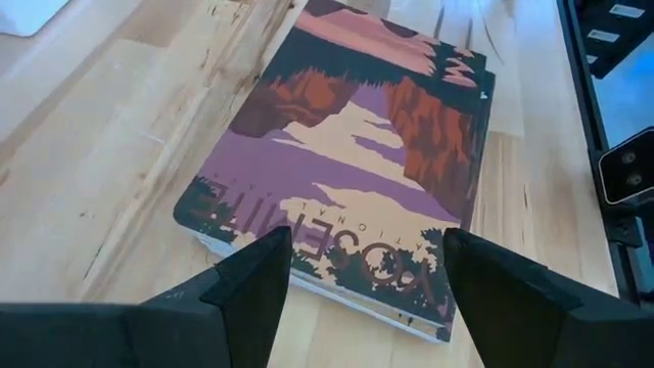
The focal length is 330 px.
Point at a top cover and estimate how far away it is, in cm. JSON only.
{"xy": [347, 175], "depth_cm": 19.6}
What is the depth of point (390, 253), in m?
0.176
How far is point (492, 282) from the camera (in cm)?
7.7
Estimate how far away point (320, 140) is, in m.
0.206
